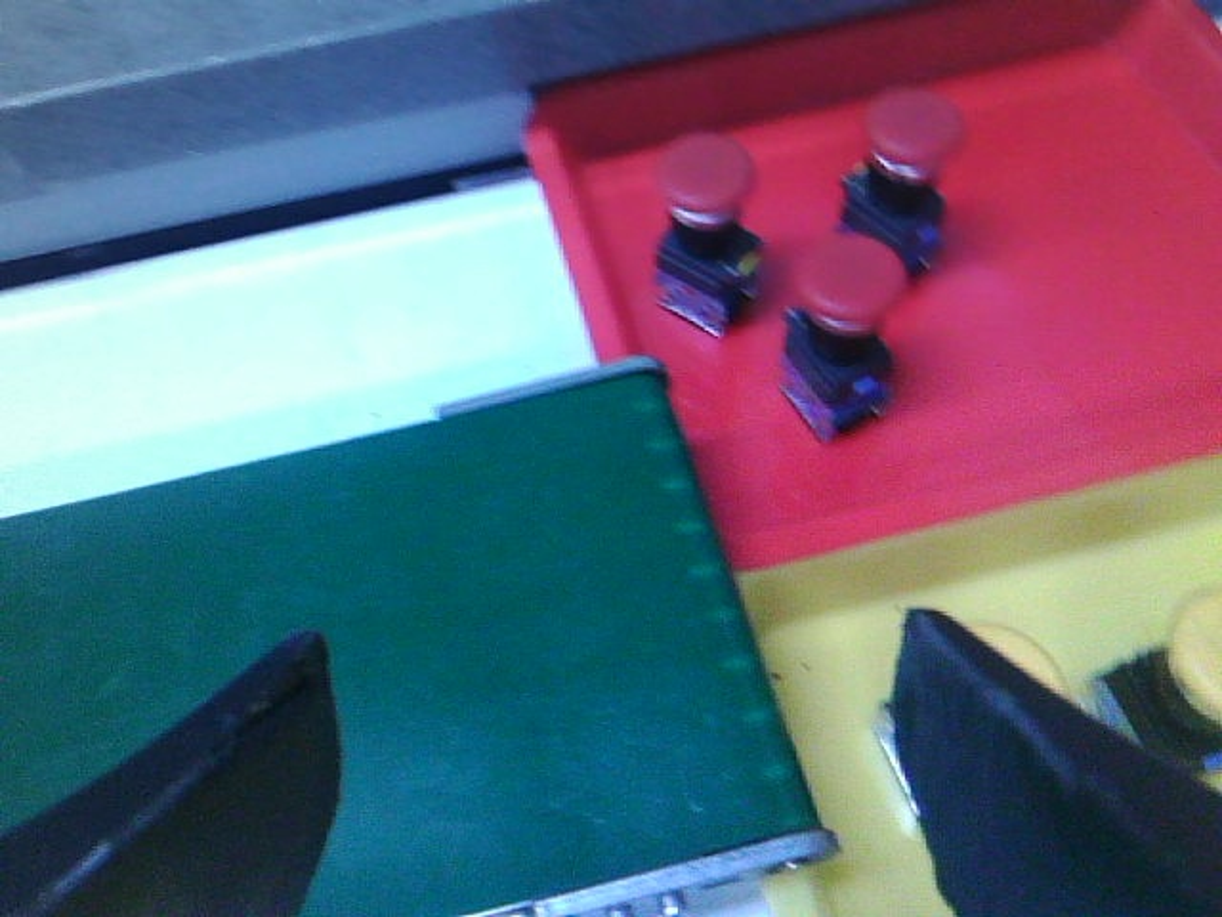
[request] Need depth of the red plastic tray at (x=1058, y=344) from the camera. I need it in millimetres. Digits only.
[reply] 392
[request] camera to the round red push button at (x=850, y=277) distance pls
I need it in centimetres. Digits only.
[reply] 32.1
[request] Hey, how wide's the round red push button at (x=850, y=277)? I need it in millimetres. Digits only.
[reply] 33
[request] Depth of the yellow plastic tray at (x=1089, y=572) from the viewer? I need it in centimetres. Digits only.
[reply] 34.2
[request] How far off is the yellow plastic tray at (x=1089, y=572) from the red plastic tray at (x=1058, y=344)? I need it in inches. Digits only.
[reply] 4.0
